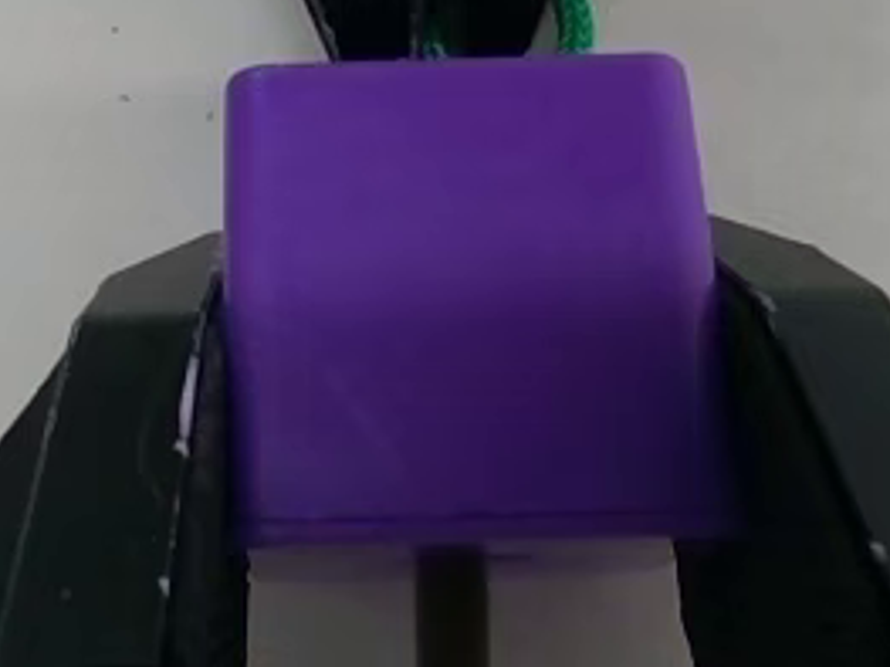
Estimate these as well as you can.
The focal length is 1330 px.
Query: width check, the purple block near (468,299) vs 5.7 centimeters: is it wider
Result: Nope
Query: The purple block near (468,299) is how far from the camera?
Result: 0.078 meters
